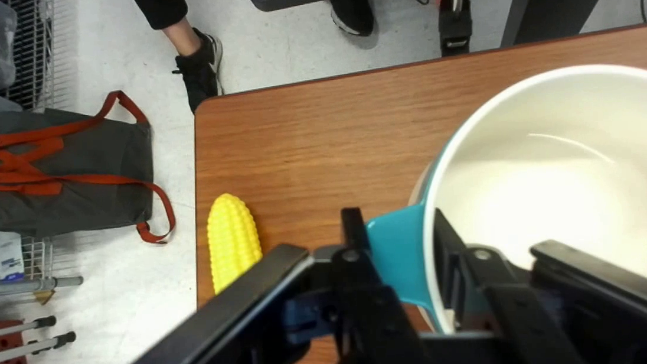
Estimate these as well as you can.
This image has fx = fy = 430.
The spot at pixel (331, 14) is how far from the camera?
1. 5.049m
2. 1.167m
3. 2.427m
2. 1.167m
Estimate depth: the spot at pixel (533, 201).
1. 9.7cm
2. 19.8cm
2. 19.8cm
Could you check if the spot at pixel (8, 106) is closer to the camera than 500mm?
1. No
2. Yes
1. No
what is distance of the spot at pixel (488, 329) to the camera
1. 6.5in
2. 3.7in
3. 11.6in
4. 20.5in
2. 3.7in
